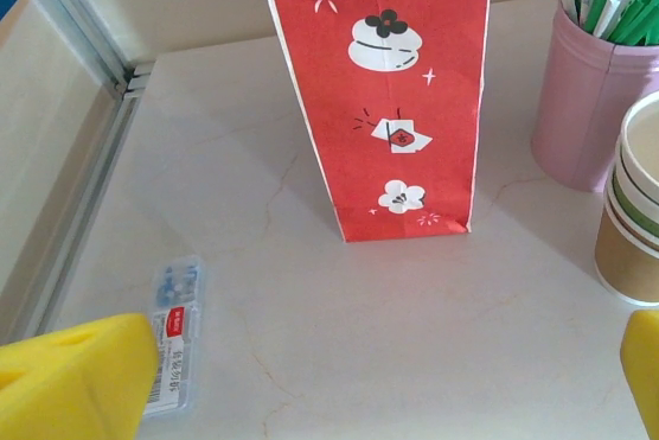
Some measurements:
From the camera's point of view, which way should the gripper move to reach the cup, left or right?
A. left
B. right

B

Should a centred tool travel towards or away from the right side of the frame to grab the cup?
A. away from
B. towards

B

